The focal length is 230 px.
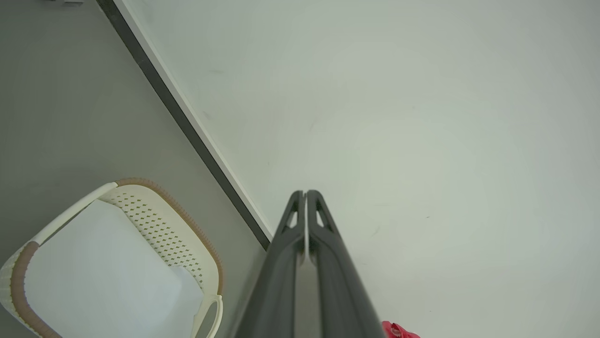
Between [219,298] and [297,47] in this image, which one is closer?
[219,298]

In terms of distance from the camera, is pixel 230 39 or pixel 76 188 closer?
pixel 76 188

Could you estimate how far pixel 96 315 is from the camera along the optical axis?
12.58 inches

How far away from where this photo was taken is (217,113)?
63.4 cm

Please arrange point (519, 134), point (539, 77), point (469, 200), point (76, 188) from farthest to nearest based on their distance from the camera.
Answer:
point (469, 200), point (519, 134), point (539, 77), point (76, 188)

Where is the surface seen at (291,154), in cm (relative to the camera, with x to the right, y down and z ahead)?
(-2.7, -6.9, 66.6)

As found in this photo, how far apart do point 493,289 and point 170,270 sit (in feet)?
3.585

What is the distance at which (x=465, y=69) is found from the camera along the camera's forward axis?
1.598 ft

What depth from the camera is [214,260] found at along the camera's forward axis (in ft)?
1.554

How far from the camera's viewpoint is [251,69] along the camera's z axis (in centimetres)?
55.7

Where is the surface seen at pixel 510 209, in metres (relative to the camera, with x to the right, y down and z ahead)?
(0.615, 0.093, 0.651)

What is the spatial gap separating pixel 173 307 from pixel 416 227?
70.3 centimetres

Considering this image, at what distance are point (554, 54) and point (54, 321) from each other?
0.966 meters

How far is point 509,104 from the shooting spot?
50.8cm

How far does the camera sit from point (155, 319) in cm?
40.7

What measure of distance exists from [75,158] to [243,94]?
37.7 centimetres

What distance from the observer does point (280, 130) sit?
63.1 cm

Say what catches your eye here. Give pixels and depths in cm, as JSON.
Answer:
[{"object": "basket", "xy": [155, 221], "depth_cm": 43.5}]
